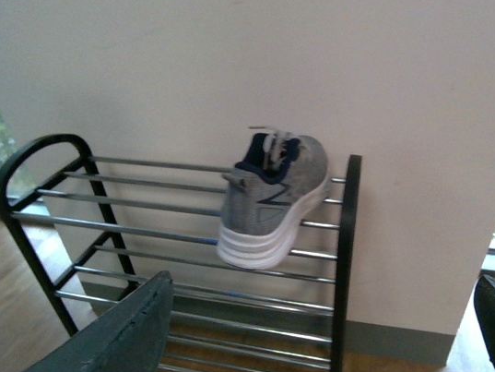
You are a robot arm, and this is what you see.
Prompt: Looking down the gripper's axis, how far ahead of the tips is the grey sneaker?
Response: Roughly 32.7 cm.

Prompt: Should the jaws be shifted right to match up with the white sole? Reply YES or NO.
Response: NO.

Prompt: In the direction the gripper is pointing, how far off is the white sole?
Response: Roughly 26.0 cm.

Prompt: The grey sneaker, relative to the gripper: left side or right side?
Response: Left.

